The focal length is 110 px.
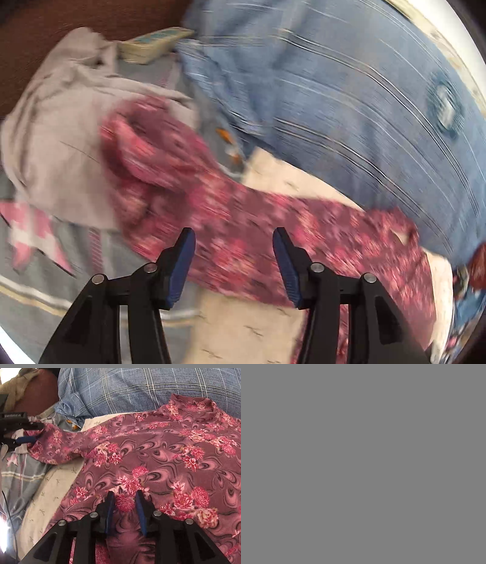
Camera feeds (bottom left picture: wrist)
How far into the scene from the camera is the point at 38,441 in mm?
269

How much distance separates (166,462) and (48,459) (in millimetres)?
299

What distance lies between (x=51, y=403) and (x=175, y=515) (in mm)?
645

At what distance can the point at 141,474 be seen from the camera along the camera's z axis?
0.141 meters

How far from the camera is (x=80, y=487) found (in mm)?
170

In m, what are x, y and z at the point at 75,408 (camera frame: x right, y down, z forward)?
(-0.178, -0.226, 0.352)

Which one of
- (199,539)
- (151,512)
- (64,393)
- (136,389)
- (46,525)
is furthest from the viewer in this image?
(64,393)

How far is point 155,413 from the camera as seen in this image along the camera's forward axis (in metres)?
0.241

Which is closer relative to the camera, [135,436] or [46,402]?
[135,436]

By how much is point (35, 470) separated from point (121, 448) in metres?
0.272

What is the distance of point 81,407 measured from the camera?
0.350m

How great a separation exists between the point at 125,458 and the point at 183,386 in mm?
259

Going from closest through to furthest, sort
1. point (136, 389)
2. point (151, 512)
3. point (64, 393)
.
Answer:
point (151, 512) < point (136, 389) < point (64, 393)

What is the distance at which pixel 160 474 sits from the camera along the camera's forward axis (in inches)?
5.00

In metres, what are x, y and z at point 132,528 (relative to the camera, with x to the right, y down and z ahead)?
(0.012, 0.064, 0.095)

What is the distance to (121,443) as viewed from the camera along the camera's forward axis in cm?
18.7

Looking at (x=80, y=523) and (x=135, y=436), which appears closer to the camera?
(x=80, y=523)

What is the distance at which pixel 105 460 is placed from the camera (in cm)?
18.3

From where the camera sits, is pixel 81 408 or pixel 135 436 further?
pixel 81 408

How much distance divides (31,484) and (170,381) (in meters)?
0.483

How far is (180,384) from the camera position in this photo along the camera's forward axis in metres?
0.191

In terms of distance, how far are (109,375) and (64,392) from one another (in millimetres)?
221

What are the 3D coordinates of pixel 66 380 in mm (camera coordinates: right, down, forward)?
(-241, -373, 313)
